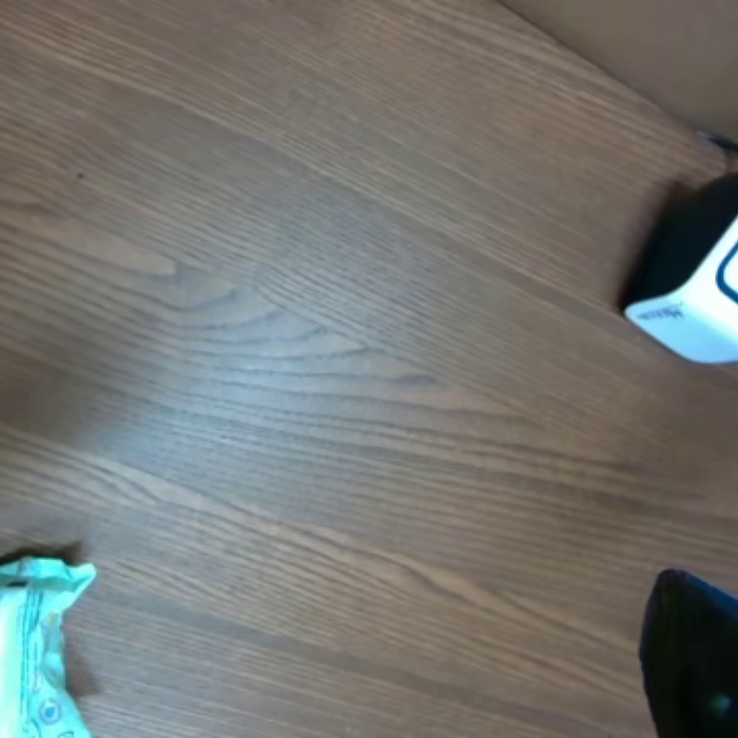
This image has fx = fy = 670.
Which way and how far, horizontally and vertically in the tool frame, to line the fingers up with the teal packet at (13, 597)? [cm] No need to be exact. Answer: 14 to the left / 18 down
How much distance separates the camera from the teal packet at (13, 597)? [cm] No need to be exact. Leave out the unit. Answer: 34
